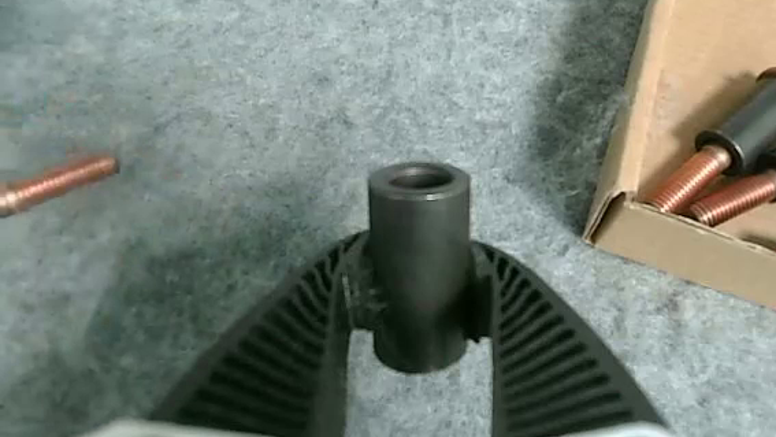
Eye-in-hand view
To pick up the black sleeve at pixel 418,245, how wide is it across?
0.019 meters
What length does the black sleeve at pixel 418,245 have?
0.039 meters
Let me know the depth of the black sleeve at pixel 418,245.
0.107 meters
